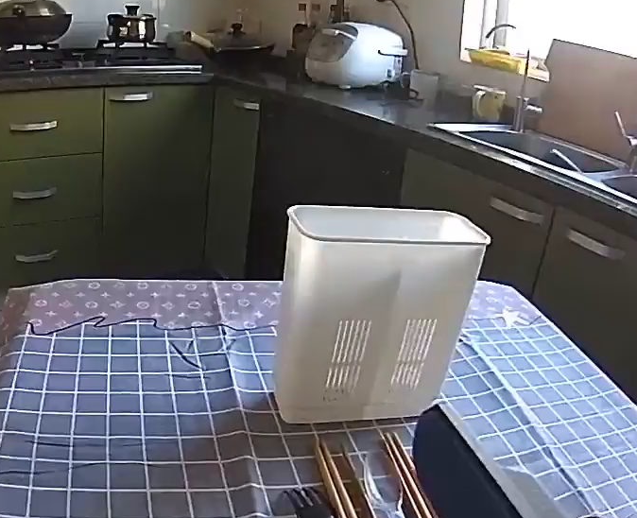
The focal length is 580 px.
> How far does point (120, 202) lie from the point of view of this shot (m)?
1.86 m.
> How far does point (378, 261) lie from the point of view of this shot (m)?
0.39 m.
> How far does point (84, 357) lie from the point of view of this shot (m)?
0.47 m.
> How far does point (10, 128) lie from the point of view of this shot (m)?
1.53 m.
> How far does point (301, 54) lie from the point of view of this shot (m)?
2.01 m.
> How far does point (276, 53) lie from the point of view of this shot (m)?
2.23 m.
